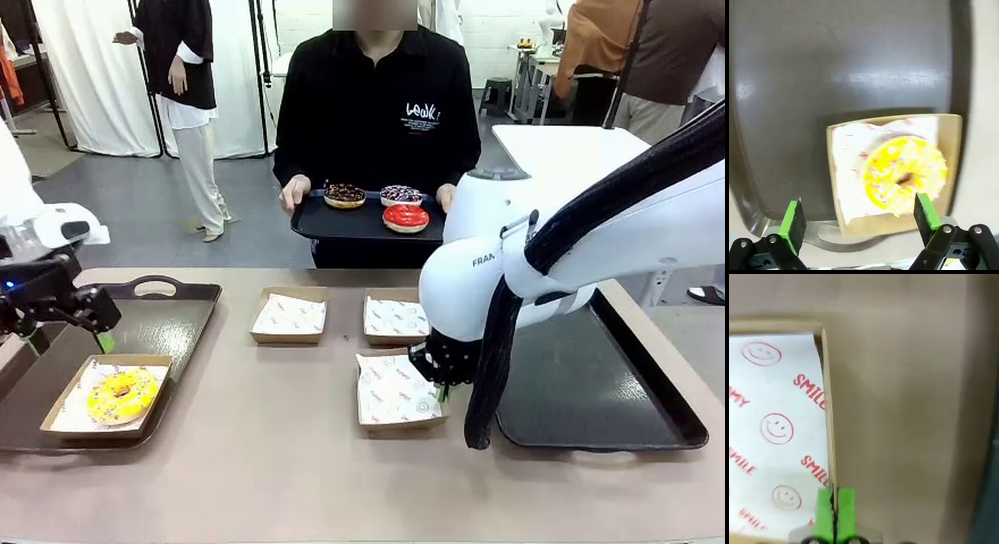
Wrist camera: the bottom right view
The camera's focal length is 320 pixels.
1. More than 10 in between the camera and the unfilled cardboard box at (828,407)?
Nope
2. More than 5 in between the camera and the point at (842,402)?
Yep
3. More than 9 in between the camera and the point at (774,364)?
Nope
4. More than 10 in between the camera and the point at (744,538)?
Nope
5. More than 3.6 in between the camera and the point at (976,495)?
Yep
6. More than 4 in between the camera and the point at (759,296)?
Yep
